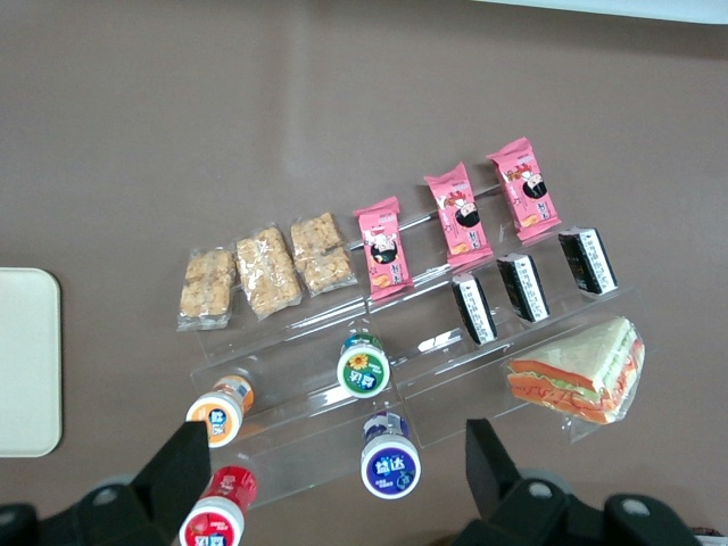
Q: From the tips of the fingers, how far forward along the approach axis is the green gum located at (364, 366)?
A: About 29.7 centimeters.
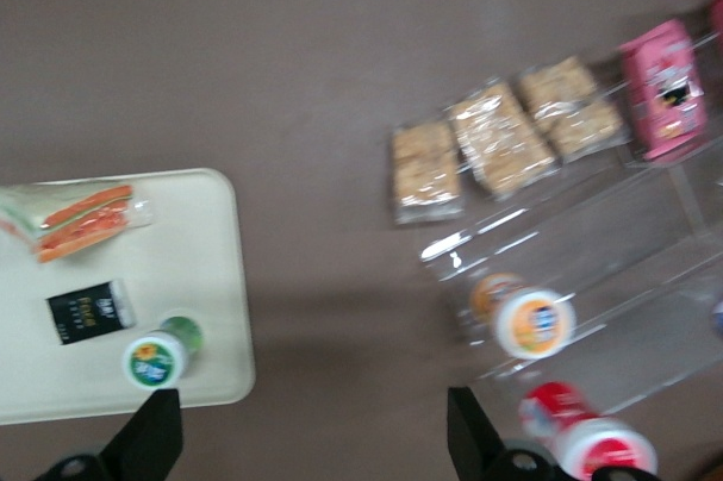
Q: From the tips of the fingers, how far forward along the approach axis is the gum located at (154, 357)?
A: About 26.7 centimeters.
